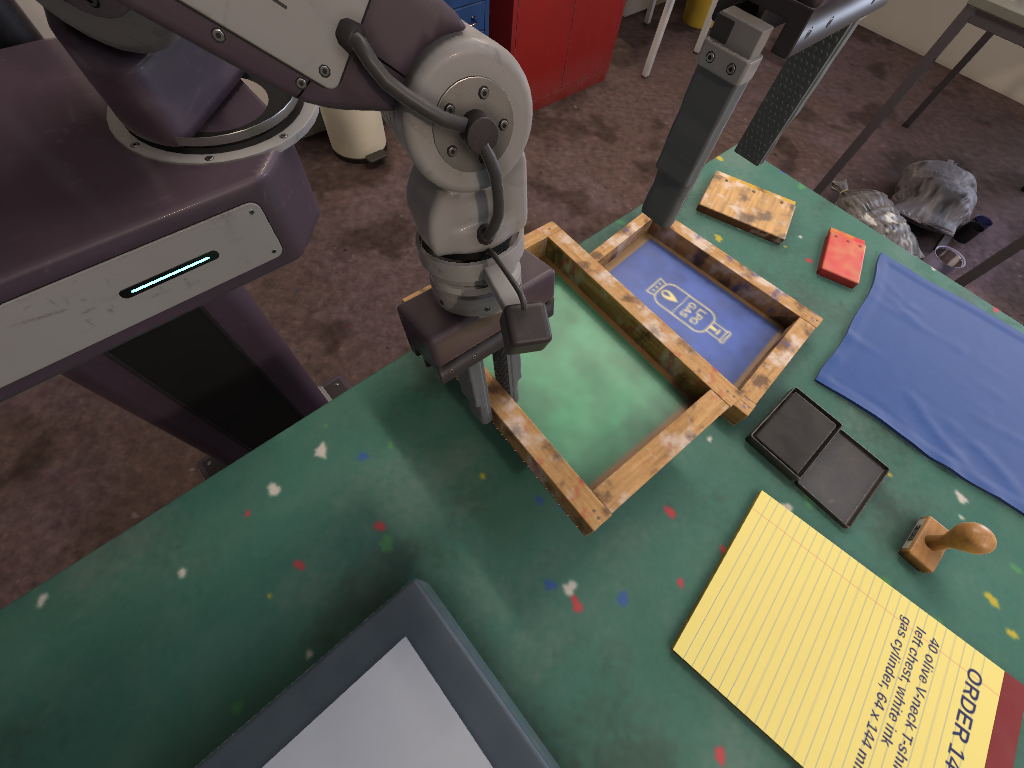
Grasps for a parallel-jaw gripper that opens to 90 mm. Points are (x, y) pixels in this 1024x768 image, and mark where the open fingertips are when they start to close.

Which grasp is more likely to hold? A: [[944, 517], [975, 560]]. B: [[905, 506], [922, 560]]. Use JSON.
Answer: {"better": "A", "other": "misses"}

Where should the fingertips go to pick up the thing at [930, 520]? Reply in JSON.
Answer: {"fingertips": [[951, 509], [961, 571]]}

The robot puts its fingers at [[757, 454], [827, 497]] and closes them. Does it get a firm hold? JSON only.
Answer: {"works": false, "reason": "too_narrow"}

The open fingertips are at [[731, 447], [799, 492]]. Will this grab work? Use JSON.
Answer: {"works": false, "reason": "slips"}

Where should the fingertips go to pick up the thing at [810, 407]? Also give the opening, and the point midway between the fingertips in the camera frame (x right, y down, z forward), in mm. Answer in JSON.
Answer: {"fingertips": [[758, 412], [820, 459]], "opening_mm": 89, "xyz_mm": [354, 66, 537]}

